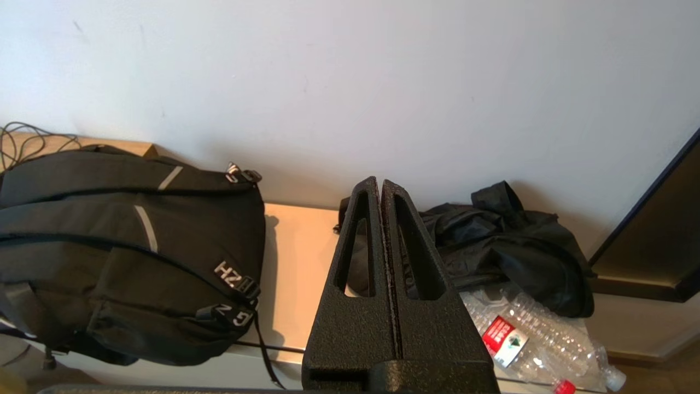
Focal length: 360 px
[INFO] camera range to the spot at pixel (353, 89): 62.3 centimeters.
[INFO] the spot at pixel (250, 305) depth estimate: 52.4 centimeters.
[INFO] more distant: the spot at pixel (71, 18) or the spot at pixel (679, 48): The spot at pixel (71, 18).
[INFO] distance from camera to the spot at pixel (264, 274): 72.5 centimeters.
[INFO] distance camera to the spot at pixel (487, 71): 56.7 centimeters.
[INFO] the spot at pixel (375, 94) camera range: 62.4 centimeters.
